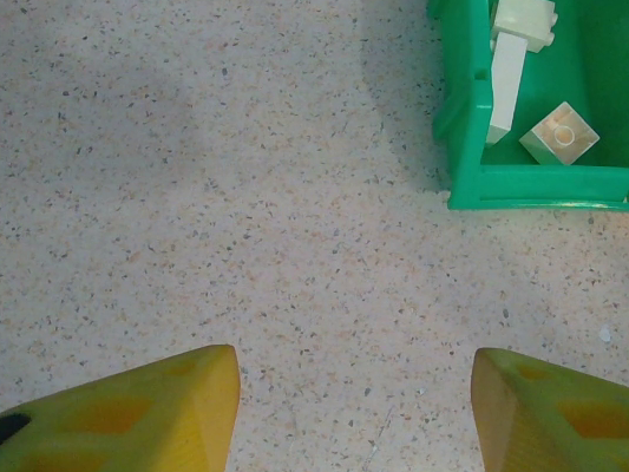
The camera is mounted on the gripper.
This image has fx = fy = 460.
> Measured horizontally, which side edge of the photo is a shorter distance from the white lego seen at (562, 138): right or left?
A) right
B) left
A
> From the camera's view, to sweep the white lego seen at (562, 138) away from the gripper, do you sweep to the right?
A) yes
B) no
A
